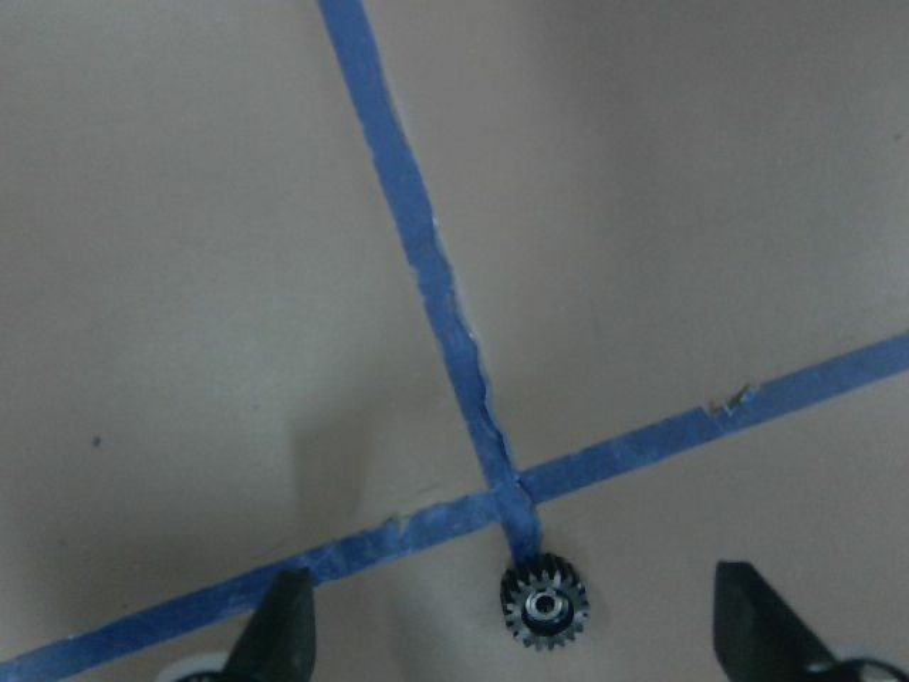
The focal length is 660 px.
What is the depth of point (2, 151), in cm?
15.8
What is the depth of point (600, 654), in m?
0.179
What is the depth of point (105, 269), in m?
0.162
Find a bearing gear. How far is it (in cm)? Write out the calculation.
Location: (544, 596)
Edges: (526, 563), (563, 646)
Apparent span = √((563 − 526)² + (646 − 563)²) = 91 px
Real span ≈ 2.2 cm
Depth = focal length × real span / apparent span = 660 × 2.2 / 91 = 16.0 cm
